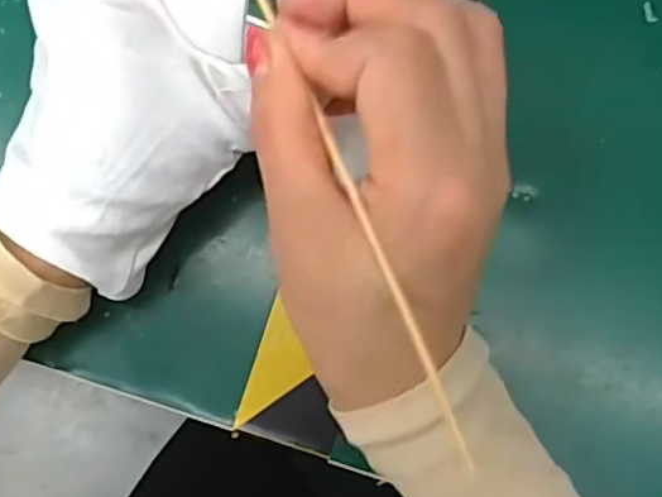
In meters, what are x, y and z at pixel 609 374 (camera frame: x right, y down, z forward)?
(0.107, 0.050, 0.271)

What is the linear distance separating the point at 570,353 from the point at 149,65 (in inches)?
7.24

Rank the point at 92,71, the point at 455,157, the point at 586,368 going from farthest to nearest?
the point at 586,368, the point at 92,71, the point at 455,157

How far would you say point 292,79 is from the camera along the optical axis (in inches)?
7.48

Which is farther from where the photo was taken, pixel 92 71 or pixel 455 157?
pixel 92 71

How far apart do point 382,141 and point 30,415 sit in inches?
40.03

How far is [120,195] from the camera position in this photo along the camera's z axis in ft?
0.724

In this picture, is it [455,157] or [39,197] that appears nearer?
[455,157]

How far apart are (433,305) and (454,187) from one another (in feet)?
0.104

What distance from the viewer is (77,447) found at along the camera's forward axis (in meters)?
1.043

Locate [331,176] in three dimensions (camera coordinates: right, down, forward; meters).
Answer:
(0.000, -0.018, 0.188)

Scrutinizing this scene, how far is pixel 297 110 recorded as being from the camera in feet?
0.623

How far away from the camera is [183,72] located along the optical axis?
216mm

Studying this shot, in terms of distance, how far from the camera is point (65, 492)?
103.4 centimetres

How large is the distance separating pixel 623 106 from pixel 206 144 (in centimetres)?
16.0

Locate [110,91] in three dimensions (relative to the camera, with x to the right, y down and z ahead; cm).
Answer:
(-6.4, -4.4, 21.3)

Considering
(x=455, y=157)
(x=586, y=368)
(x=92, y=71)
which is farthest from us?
(x=586, y=368)

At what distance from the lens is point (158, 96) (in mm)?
216

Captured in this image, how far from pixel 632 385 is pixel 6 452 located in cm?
100.4

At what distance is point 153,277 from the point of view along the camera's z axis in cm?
27.3

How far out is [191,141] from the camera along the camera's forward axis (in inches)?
8.79

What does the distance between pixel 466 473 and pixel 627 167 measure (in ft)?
0.463

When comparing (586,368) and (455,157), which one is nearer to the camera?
(455,157)
